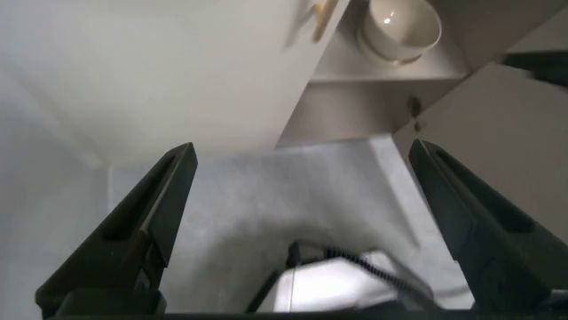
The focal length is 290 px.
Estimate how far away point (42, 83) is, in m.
0.359
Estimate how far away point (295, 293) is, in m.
0.555
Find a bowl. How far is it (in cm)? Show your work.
Location: (404, 26)
Opposite edges: (359, 32), (441, 32)
Apparent size = 441 - 359 = 82 px
True size ~ 14.8 cm
Depth = focal length * true size / apparent size = 290 * 14.8 / 82 = 52.3 cm
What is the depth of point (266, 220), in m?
0.824
